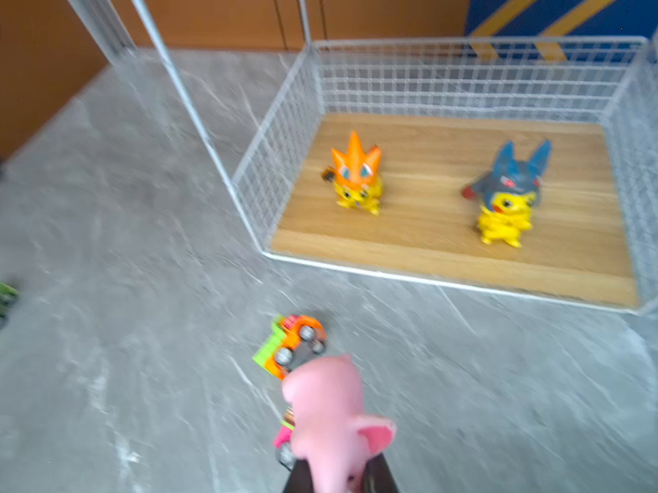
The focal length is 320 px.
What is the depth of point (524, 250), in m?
0.256
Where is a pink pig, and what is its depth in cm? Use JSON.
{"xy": [339, 436], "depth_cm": 8.4}
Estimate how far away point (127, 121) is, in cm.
45.2
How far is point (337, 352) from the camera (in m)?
0.249
